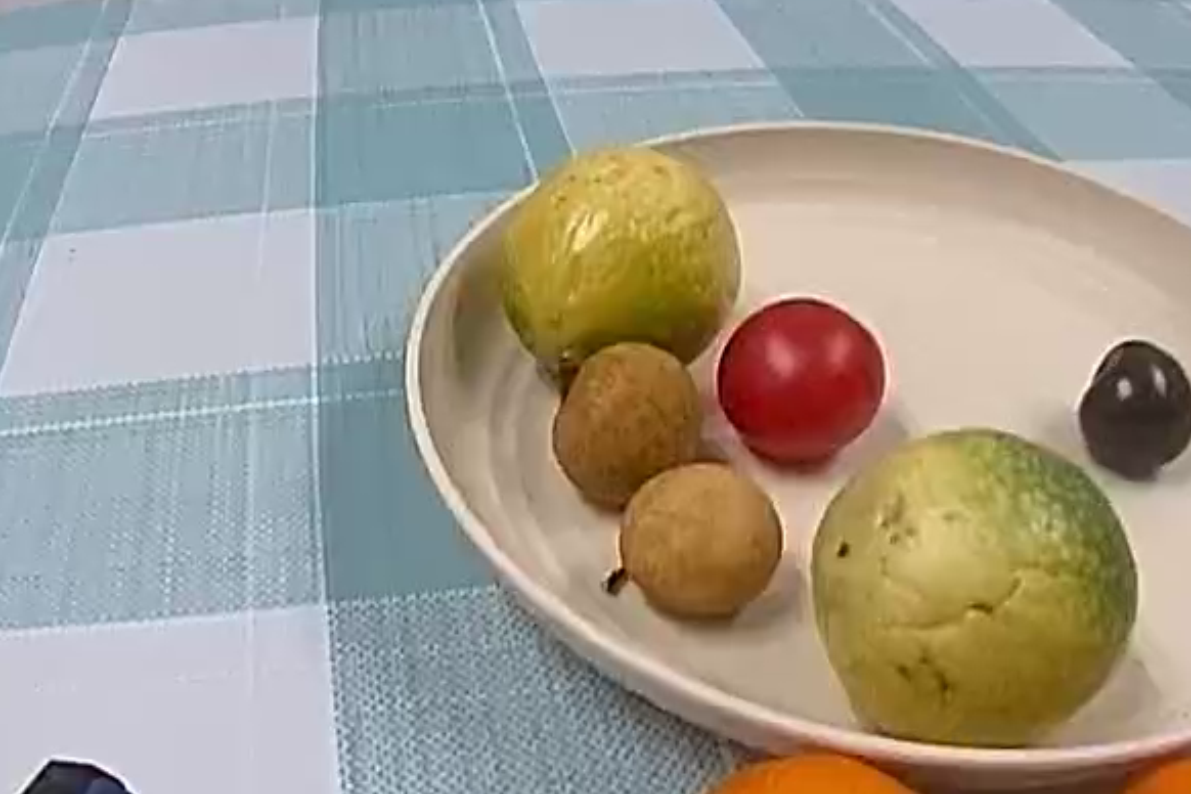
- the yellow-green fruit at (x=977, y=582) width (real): 0.047 meters
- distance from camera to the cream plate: 0.306 meters
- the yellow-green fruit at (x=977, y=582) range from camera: 0.166 meters
